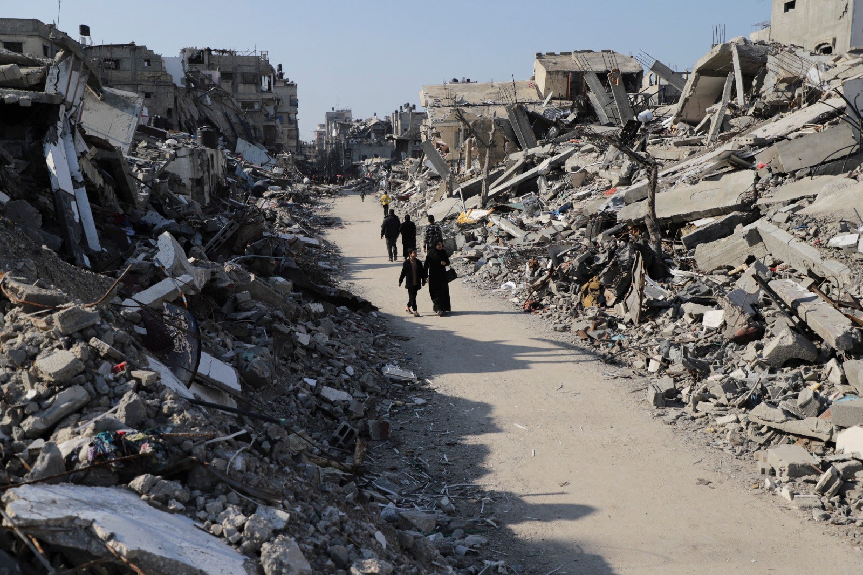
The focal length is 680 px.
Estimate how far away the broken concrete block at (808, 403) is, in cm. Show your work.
Endpoints: (807, 386), (807, 417)
True span ~ 26.7 cm
Apparent span = 417 - 386 = 31 px
Depth = focal length * true span / apparent span = 680 * 26.7 / 31 = 585.7 cm
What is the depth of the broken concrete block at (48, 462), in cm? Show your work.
Endpoints: (48, 441), (49, 484)
True span ~ 19.8 cm
Apparent span = sqrt((49 - 48)**2 + (484 - 441)**2) = 43 px
Depth = focal length * true span / apparent span = 680 * 19.8 / 43 = 313.1 cm
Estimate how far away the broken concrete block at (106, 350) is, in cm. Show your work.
Endpoints: (89, 340), (124, 360)
True span ~ 24.5 cm
Apparent span = sqrt((124 - 89)**2 + (360 - 340)**2) = 40 px
Depth = focal length * true span / apparent span = 680 * 24.5 / 40 = 416.5 cm
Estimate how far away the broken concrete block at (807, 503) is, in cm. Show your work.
Endpoints: (792, 503), (822, 503)
True span ~ 22.0 cm
Apparent span = 822 - 792 = 30 px
Depth = focal length * true span / apparent span = 680 * 22.0 / 30 = 498.7 cm
